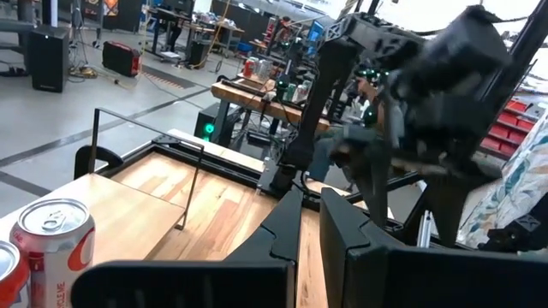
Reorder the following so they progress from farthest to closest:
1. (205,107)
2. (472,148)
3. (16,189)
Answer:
1. (205,107)
2. (16,189)
3. (472,148)

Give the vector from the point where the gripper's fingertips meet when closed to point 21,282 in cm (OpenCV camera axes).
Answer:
(-20.9, 8.0, 10.6)

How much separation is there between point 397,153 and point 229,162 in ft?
1.95

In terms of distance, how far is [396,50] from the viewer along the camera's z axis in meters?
0.35

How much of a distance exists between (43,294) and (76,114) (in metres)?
3.11

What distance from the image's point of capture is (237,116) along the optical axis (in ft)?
7.95

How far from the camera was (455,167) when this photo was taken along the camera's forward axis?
297 mm

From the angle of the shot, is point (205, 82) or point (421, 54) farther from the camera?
point (205, 82)

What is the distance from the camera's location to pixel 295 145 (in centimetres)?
68.4

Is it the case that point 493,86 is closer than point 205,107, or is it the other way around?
point 493,86

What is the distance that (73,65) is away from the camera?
378.9 cm

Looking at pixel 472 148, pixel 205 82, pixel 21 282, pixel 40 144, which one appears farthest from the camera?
pixel 205 82

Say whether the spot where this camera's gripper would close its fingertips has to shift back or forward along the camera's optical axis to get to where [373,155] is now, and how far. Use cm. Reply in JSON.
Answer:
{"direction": "forward", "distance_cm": 16.9}

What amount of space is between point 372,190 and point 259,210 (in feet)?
1.40

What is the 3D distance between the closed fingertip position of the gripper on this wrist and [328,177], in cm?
201.9

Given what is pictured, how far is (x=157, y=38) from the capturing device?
214.22 inches

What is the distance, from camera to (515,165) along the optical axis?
2285mm

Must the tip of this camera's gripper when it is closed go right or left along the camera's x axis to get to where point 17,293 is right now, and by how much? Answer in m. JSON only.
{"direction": "left", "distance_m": 0.210}

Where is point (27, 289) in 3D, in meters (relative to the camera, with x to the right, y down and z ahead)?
(-0.204, 0.110, 0.226)

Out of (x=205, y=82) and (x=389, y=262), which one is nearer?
(x=389, y=262)

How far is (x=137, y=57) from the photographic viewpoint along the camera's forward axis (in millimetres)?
4257

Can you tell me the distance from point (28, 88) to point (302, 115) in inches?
141.36

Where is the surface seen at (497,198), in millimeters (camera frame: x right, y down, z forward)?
(1819, 351, 2252)

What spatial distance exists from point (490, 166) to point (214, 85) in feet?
5.50

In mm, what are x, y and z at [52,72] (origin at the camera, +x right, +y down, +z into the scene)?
(-2439, -919, 2999)

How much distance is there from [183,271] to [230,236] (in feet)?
1.82

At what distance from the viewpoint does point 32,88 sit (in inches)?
116.67
